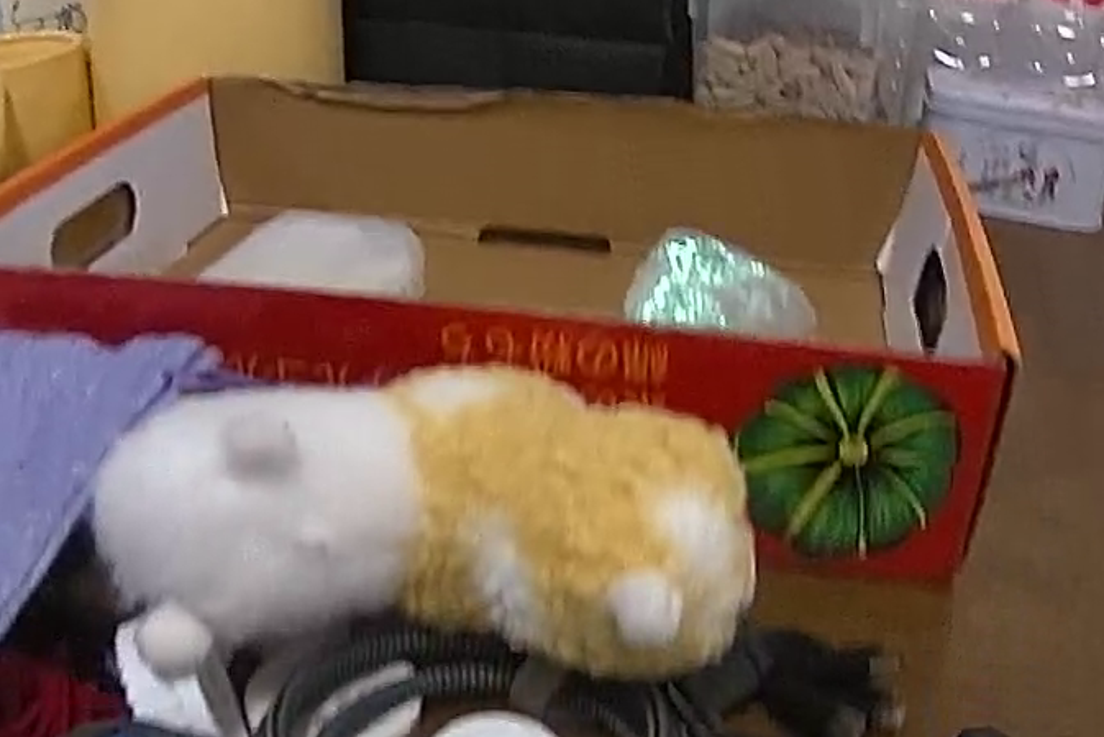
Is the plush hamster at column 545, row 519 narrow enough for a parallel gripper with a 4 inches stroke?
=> Yes.
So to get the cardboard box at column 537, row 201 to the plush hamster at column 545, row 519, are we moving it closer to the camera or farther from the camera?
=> Closer.
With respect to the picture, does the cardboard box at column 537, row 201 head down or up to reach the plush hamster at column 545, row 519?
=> Down.
